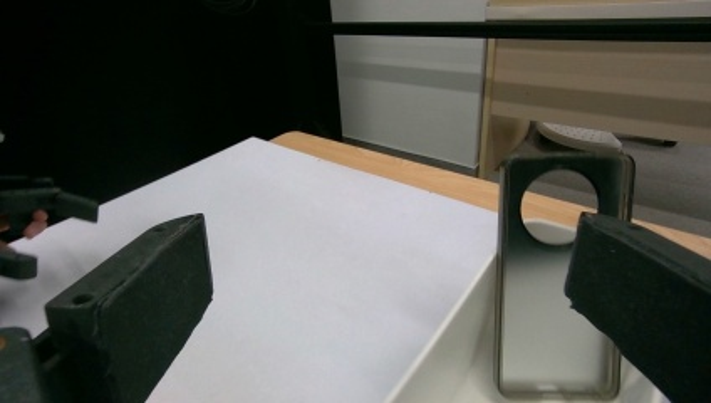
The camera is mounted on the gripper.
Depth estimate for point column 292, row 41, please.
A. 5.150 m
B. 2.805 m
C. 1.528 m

C

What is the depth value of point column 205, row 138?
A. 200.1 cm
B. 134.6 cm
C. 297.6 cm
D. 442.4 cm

B

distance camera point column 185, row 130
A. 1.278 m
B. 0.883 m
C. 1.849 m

A

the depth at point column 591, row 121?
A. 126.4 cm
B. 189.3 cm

A

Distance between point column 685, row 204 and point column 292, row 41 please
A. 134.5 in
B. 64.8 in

B

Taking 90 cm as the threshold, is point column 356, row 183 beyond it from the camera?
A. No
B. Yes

A

